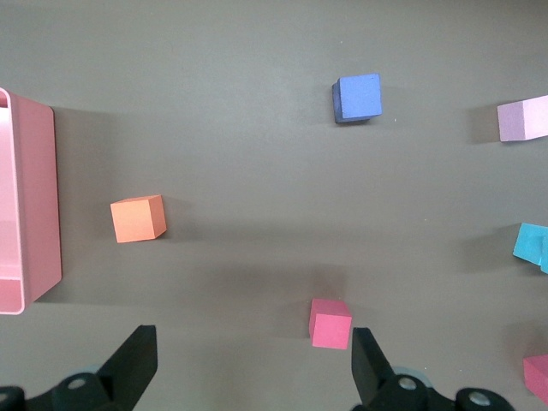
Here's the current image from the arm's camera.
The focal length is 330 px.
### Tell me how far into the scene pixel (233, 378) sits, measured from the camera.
About 24.2 in.

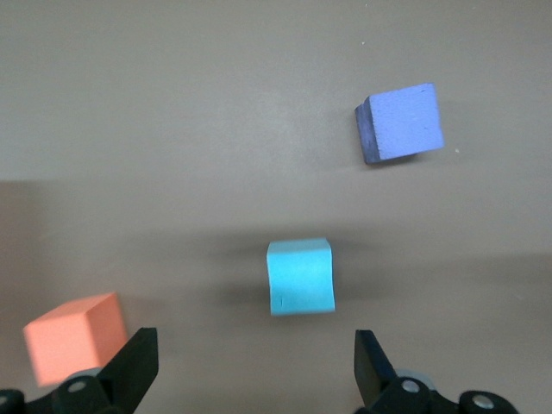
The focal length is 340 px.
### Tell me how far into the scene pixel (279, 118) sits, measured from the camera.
About 14.0 in.

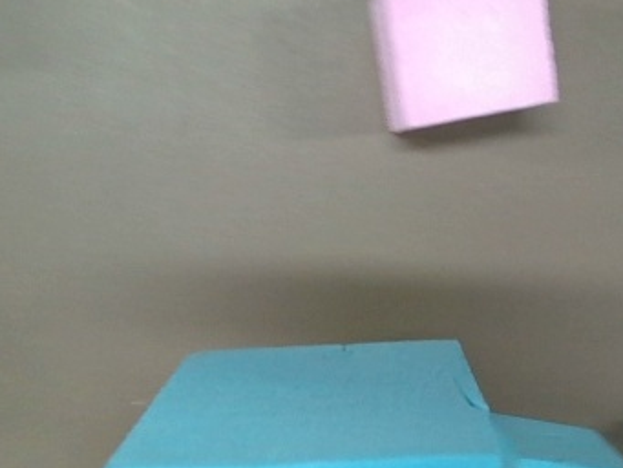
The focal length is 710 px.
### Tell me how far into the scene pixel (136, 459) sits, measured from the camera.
About 4.2 in.

